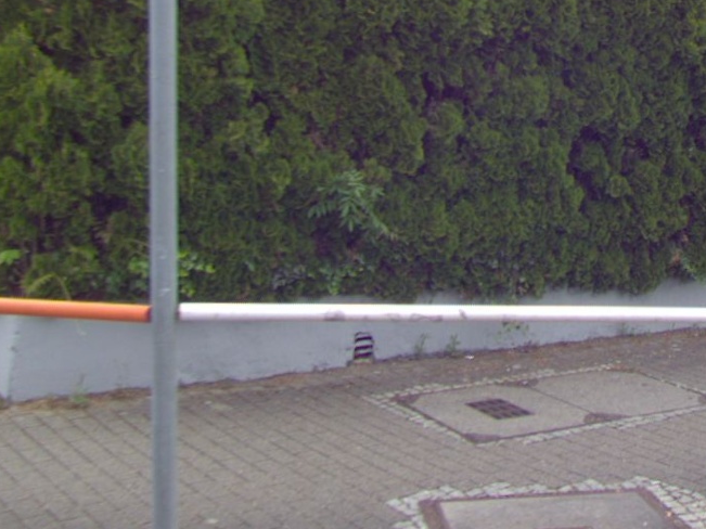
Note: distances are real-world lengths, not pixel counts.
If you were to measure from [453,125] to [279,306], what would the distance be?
1365 mm

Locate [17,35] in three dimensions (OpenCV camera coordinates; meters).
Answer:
(-1.54, -1.04, 5.22)

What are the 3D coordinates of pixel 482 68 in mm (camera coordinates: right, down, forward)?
(751, -1088, 6155)

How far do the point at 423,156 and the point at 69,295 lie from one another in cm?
197

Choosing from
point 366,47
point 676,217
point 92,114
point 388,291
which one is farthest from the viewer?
point 676,217

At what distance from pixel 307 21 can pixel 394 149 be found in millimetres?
842

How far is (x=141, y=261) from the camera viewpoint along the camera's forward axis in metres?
5.52

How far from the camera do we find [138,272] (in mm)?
5583

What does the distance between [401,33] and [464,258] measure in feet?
4.44

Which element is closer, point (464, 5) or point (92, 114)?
point (92, 114)

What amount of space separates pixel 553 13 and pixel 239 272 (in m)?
2.31

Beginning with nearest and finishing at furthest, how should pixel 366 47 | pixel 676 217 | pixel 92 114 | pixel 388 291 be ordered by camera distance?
pixel 92 114 < pixel 366 47 < pixel 388 291 < pixel 676 217

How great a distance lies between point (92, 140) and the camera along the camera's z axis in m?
5.37

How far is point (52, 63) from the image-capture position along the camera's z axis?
5360 millimetres

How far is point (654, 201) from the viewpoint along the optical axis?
6.82 metres

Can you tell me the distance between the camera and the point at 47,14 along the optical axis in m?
5.28

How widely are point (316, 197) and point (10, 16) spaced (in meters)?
1.72

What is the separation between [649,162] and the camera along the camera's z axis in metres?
6.75

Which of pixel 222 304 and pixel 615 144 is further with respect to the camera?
pixel 615 144

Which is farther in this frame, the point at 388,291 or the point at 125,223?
the point at 388,291

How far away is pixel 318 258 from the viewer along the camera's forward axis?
6026 millimetres

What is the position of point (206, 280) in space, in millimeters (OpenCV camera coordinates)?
(-731, 69, 5728)

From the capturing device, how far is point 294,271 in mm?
5949
